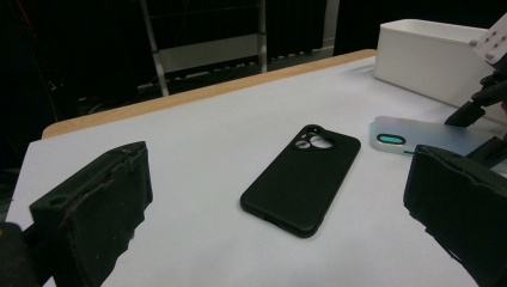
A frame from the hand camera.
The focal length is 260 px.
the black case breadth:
0.07 m
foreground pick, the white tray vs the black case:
The black case
